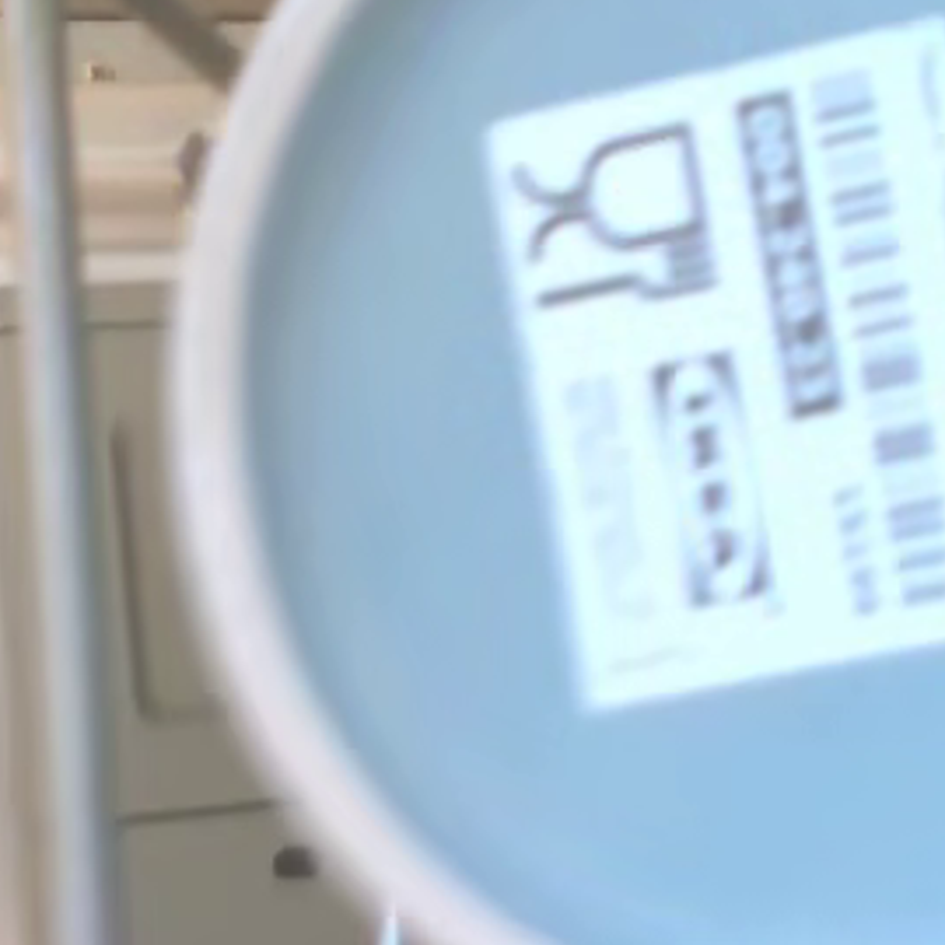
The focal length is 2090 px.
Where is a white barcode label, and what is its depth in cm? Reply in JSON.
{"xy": [750, 271], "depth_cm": 11.6}
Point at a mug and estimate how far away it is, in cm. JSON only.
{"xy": [876, 330], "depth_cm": 11.5}
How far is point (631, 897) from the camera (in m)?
0.114
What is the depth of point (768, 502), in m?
0.116
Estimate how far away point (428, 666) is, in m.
0.117
